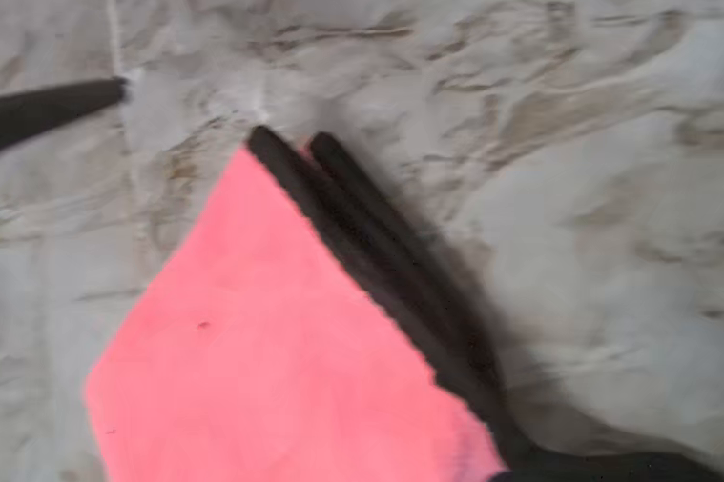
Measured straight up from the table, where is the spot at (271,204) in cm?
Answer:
1.7 centimeters
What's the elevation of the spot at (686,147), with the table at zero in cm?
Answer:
0.0 centimeters
